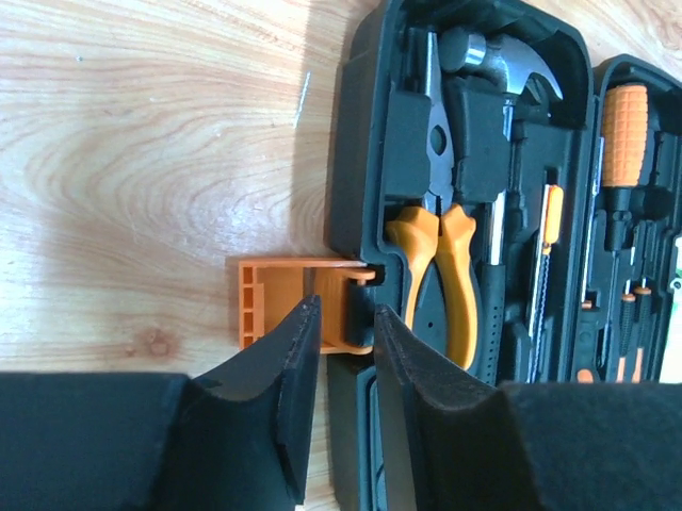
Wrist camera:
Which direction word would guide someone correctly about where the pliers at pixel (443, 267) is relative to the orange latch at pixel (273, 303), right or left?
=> right
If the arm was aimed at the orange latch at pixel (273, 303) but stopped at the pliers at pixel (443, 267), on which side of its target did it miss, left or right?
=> right
